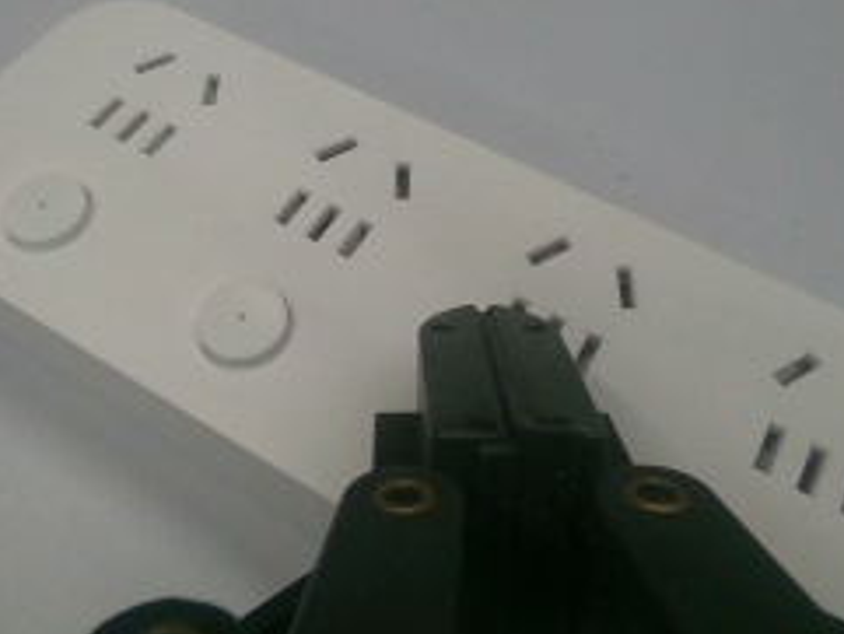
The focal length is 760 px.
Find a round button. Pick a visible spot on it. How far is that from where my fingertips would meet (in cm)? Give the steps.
Where the fingertips would meet: pixel (458, 369), depth ≈ 11.2 cm
Round button: pixel (47, 211), depth ≈ 12.7 cm
Ahead = object depth - fingertip depth = 12.7 - 11.2 = 1.5 cm
Right of the fingertips ≈ -6.8 cm
Down from the fingertips ≈ -2.6 cm
Distance = sqrt(ahead^2 + right^2 + down^2) = sqrt(1.5^2 + (-6.8)^2 + (-2.6)^2) = 7.4 cm
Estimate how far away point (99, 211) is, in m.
0.129
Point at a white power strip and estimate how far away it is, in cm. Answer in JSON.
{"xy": [204, 211], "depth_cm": 12.9}
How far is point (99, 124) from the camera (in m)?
0.138
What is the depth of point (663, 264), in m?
0.123
